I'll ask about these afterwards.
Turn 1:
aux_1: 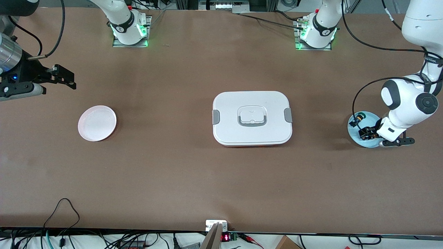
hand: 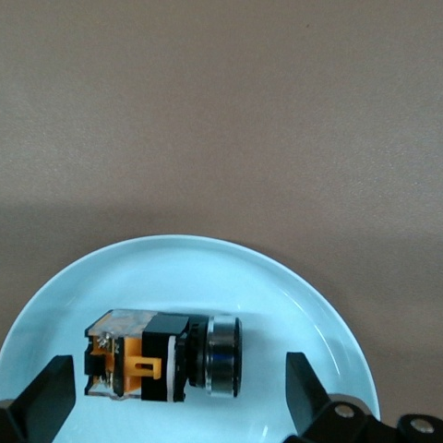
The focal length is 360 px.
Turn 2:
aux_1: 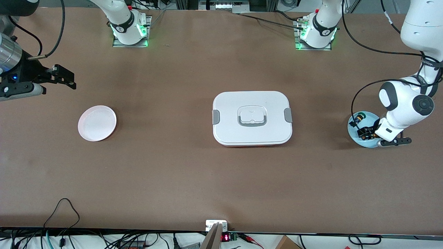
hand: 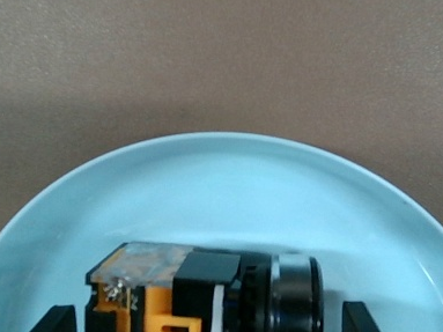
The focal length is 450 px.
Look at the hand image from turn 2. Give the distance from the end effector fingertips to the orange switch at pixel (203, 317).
45 millimetres.
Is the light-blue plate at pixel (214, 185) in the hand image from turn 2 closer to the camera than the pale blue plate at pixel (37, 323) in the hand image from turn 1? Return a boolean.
True
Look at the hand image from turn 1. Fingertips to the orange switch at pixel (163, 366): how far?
18 millimetres.
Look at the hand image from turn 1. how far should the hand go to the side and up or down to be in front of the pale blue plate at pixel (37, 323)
74 millimetres to the left / 12 millimetres up.
